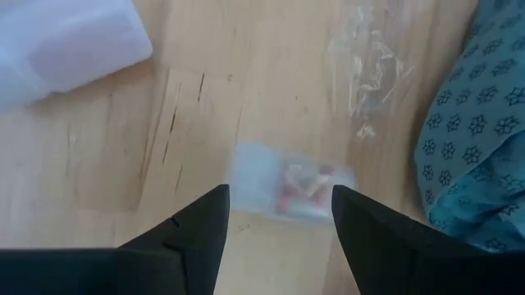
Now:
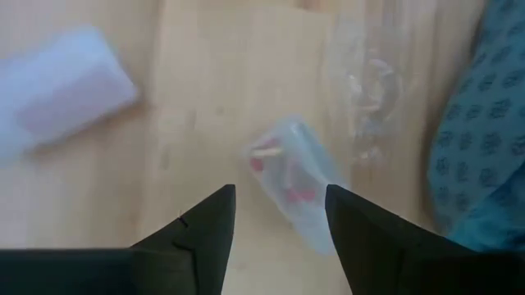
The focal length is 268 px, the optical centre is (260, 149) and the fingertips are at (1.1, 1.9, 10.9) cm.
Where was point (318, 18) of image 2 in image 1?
out of view
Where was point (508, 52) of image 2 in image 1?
[499, 43]
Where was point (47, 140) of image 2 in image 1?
[60, 90]
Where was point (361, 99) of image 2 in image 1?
[362, 79]
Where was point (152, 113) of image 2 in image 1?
[161, 72]
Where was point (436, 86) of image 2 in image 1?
[429, 74]
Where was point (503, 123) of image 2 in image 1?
[488, 106]
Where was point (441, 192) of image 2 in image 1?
[425, 171]
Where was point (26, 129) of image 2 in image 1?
[35, 75]
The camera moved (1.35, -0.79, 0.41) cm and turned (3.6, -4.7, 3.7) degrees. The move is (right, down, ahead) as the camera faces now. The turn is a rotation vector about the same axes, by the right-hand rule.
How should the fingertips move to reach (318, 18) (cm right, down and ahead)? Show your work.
In image 1: out of view, so can't triangulate
Estimated depth ~ 15.0 cm
Right of the camera = (x - centre x) * depth / focal length = (318 - 260) * 15.0 / 268 = 3.2 cm
Down from the camera = (y - centre y) * depth / focal length = (18 - 149) * 15.0 / 268 = -7.3 cm
From the fingertips = (right, down, depth) - fingertips = (3.2, -7.3, 15.0) - (1.1, 1.9, 10.9) = (2.1, -9.2, 4.1) cm
Would the fingertips close on that exact spot? no
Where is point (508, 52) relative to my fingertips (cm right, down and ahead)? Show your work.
In image 1: (499, 43)
Lens distortion: small
With the camera's turn undone = (499, 43) rotated by (-3.6, 4.7, -3.7) degrees = (527, 38)
Shift in x = 527 - 508 = 19 px
Pixels from centre = 527 - 260 = 267 px
Depth = (focal length * move right - pixels from centre * move ahead) / shift = (268 * 1.35 - 267 * 0.41) / 19 = (361.8 - 109.47) / 19 = 252.33 / 19 = 13.3 cm
Right of the camera = (x - centre x) * depth / focal length = (508 - 260) * 13.3 / 268 = 12.3 cm
Down from the camera = (y - centre y) * depth / focal length = (52 - 149) * 13.3 / 268 = -4.8 cm
From the fingertips = (right, down, depth) - fingertips = (12.3, -4.8, 13.3) - (1.1, 1.9, 10.9) = (11.2, -6.7, 2.4) cm
Would the fingertips close on that exact spot? no
